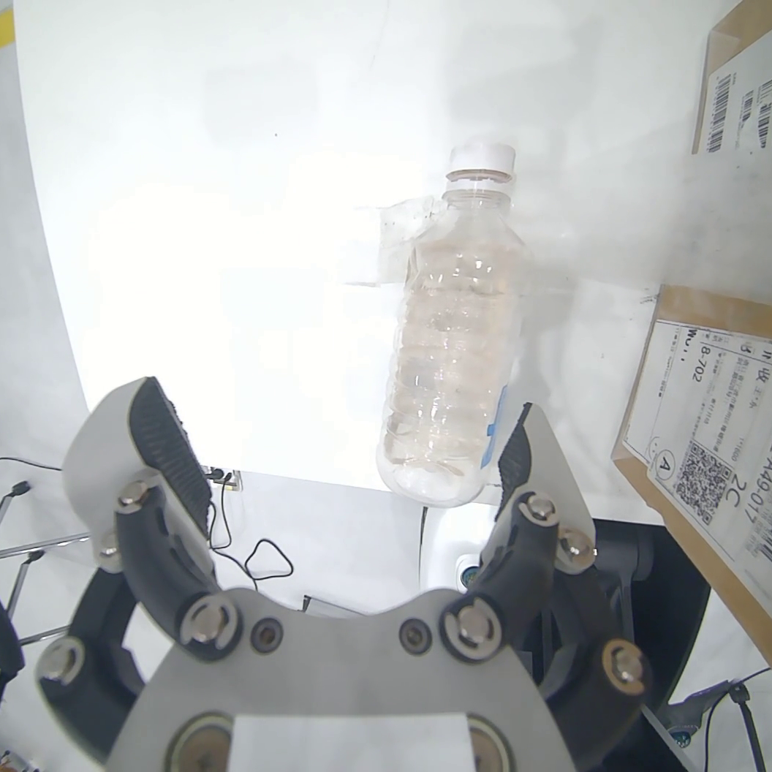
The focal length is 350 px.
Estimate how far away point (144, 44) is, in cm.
20.5
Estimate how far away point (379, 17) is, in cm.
17.3
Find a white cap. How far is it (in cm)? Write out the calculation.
Pixel: (476, 164)
Endpoints: (450, 165), (513, 167)
Span in the image = sqrt((513 - 450)^2 + (167 - 165)^2) = 63 px
Real span: about 2.7 cm
Distance = focal length * real span / span in the image = 350 * 2.7 / 63 = 15.0 cm
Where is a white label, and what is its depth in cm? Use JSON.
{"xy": [726, 427], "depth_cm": 12.9}
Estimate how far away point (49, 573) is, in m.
1.57
